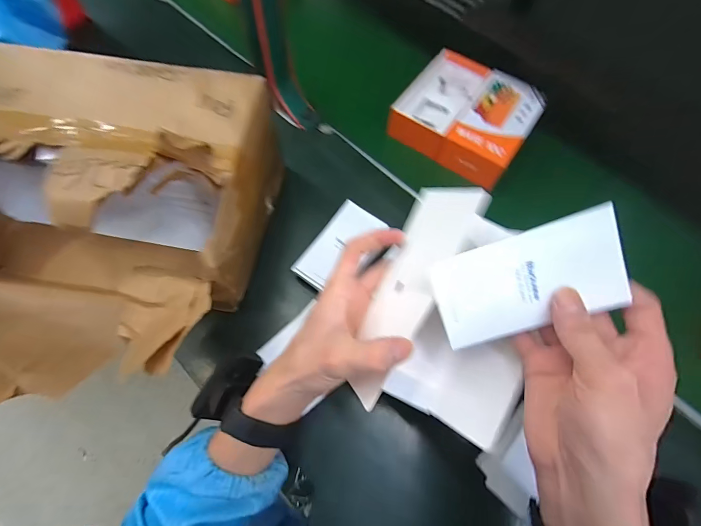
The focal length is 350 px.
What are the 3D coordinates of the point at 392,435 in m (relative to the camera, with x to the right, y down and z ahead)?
(0.049, 0.204, 0.418)

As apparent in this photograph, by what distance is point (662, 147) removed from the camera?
3.285 feet

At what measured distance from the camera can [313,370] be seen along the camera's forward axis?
249 millimetres

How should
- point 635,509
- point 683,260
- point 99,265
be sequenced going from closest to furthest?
point 635,509 < point 99,265 < point 683,260

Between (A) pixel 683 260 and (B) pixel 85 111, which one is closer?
(B) pixel 85 111

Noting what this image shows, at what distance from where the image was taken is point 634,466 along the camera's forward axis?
0.181m

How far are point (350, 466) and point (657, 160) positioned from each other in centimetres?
119.0

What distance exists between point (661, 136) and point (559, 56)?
17.42 inches

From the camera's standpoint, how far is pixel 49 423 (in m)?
0.995

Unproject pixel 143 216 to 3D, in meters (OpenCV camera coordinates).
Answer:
(-0.290, -0.065, 0.496)

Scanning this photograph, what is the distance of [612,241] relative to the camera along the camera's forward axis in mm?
226

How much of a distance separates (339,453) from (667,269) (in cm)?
104.3

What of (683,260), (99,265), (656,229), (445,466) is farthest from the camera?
(656,229)

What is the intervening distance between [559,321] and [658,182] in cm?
111.4

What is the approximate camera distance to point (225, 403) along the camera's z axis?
0.297 meters

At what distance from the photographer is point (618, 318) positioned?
0.245 meters

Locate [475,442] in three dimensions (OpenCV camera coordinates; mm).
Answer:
(98, 142, 279)

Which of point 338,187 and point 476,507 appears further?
point 338,187

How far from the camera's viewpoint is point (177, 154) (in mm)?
341

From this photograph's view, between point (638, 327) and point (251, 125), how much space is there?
383 mm

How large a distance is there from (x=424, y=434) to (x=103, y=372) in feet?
3.357

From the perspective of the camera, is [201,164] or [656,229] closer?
[201,164]

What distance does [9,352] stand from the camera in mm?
376
